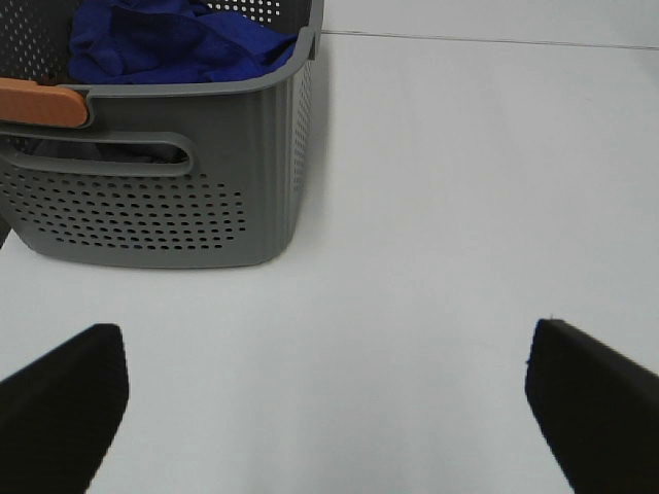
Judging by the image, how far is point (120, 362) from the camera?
116mm

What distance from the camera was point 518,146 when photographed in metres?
0.553

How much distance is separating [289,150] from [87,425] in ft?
0.894

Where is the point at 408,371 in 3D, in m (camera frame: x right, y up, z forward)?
(0.060, -0.110, 0.382)

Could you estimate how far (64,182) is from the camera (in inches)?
13.51

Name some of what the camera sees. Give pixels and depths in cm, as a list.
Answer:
- grey perforated basket [155, 206]: 36.0 cm
- orange grip [41, 106]: 28.2 cm

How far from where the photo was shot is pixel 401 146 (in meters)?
0.546

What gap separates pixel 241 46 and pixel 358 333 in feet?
0.926

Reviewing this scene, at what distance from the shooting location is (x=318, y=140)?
0.548 m

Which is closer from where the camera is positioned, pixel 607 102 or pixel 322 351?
pixel 322 351

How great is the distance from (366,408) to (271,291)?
0.397ft

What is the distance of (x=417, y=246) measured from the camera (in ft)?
1.505

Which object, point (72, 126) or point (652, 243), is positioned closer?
point (72, 126)

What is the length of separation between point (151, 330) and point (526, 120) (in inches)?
17.90

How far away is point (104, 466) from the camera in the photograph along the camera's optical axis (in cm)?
33.3

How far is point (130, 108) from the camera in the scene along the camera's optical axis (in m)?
0.289

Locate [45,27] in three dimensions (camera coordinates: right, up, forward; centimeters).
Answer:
(-27.4, 19.2, 50.0)

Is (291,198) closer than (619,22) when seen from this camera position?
Yes
